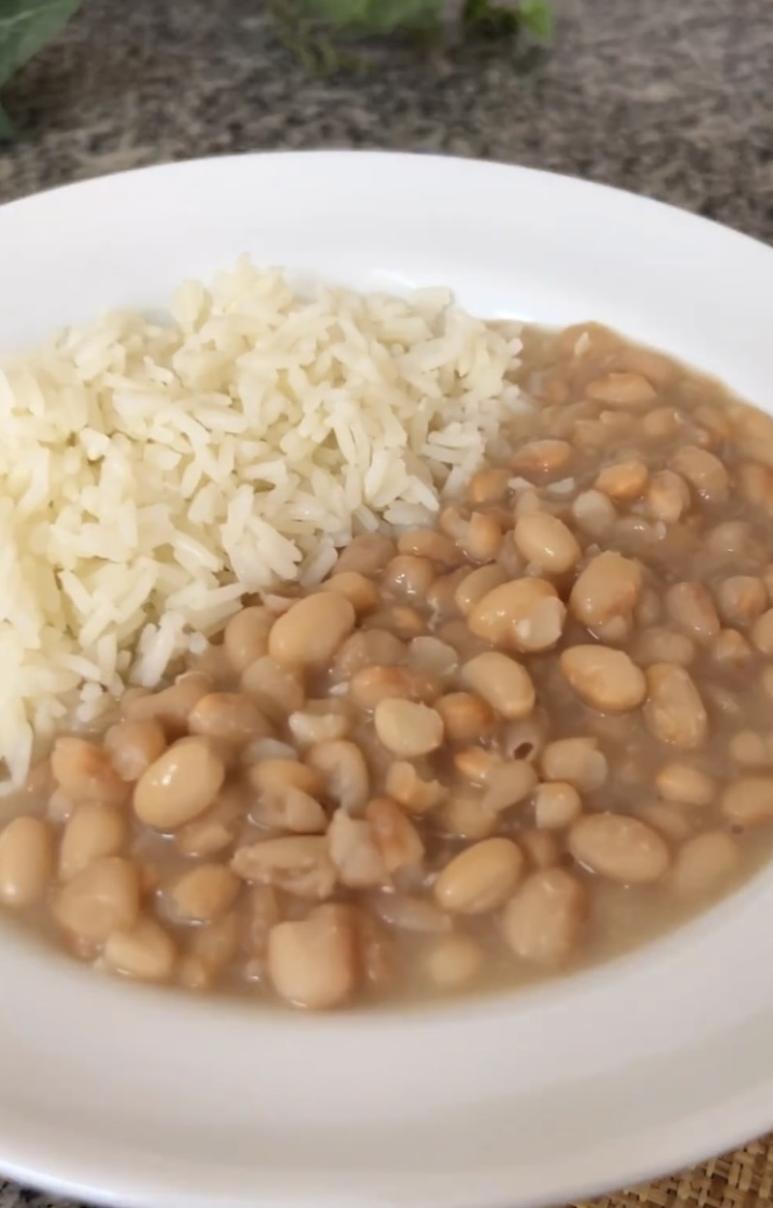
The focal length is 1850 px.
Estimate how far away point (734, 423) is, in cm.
31.9
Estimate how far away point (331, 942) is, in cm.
24.1
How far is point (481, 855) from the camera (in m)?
0.251
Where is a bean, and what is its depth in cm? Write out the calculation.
Position in the image: (289, 865)
Edge pixels: (233, 858), (336, 871)
Apparent span = √((336 − 233)² + (871 − 858)²) = 104 px
Actual span ≈ 1.4 cm
Depth = focal length × actual span ÷ apparent span = 1850 × 1.4 ÷ 104 = 24.9 cm
